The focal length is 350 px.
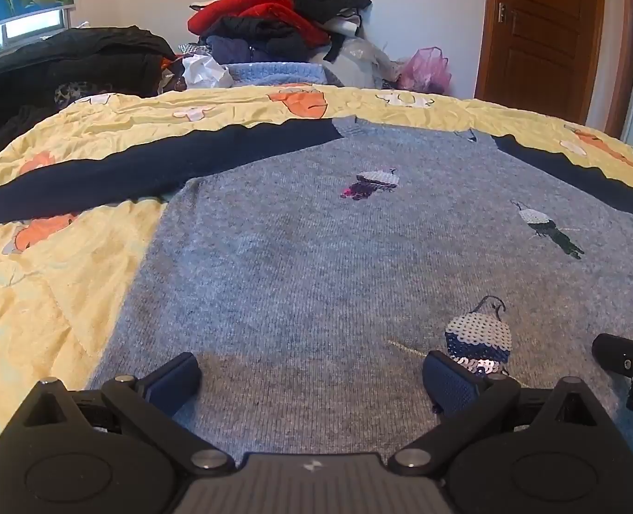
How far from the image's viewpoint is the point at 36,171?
0.970 ft

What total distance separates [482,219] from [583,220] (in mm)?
123

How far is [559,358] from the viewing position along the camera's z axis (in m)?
0.14

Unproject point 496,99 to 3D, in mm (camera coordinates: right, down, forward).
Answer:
(1202, -1065, 1923)

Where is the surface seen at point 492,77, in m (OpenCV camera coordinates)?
(1.154, -1.192, 1.837)

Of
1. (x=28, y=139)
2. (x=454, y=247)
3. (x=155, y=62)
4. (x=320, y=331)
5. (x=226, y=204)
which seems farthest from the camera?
(x=155, y=62)

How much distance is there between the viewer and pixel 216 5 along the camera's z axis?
53.09 inches

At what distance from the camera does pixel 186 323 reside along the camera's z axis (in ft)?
0.51

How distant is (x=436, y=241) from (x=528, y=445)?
16.6 cm

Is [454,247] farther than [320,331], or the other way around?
[454,247]

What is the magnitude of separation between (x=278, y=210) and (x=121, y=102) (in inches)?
19.71

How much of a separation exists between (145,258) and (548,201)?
332 mm

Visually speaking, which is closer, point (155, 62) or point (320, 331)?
point (320, 331)

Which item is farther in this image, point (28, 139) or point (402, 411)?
point (28, 139)

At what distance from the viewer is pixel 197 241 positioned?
201 mm

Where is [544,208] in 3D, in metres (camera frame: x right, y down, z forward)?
(0.201, -0.045, 0.256)

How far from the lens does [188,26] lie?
1.50m

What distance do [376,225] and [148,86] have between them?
2.385ft

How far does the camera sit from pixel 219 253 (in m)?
0.19

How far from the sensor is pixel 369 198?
251 millimetres

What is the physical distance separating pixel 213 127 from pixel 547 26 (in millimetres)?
2416

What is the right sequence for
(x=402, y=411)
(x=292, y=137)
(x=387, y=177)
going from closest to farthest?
(x=402, y=411) < (x=387, y=177) < (x=292, y=137)

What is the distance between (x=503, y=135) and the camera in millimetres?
402
